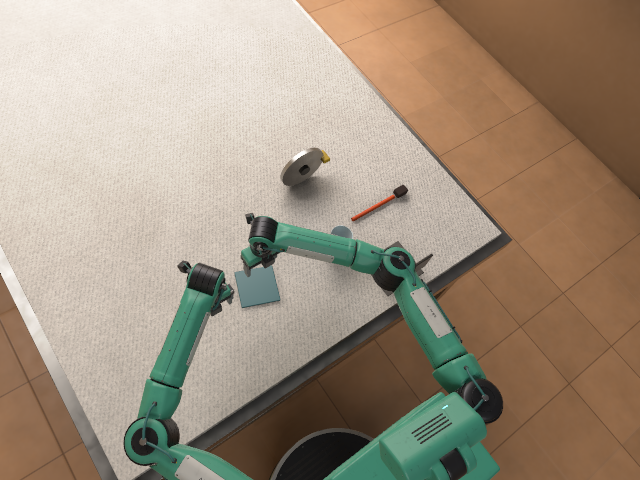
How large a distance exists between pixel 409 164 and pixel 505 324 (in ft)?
3.977

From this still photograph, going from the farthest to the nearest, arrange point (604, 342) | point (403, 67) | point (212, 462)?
point (403, 67) > point (604, 342) > point (212, 462)

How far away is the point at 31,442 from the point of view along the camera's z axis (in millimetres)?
2201

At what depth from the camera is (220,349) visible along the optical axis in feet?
5.314

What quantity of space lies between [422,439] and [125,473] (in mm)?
918

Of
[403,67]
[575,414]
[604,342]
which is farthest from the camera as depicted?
[403,67]

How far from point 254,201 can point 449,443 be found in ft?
3.890

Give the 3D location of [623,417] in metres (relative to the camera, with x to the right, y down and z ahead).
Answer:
(1.532, 0.896, 2.634)

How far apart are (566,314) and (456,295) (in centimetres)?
62.6

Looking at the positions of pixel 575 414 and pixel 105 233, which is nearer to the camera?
pixel 105 233

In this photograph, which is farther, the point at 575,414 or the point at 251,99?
the point at 575,414

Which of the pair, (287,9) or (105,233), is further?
(287,9)

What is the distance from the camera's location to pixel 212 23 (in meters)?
2.278

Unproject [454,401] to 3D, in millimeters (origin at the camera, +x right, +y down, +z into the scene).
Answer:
(251, 301, 974)

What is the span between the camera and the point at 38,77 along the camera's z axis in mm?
2005

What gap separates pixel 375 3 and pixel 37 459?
138.88 inches

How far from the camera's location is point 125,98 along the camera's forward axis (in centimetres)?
201.9

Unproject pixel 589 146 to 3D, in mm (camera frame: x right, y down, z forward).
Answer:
(1786, -620, 3458)

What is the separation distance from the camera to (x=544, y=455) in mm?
2487

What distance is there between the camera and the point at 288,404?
242.6 centimetres

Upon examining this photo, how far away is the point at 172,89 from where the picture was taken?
2073 millimetres

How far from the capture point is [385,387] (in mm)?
2529

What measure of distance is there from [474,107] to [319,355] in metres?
2.456
